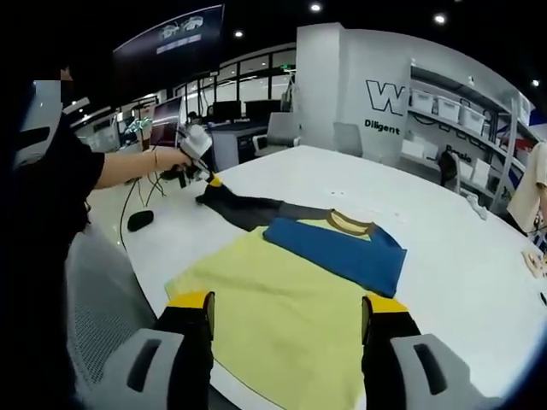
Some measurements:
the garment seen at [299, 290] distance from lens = 283 mm
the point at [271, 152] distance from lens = 2081 mm
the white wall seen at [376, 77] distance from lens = 1745 mm
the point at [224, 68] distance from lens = 3318 mm
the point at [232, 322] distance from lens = 229 mm
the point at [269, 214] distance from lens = 465 mm
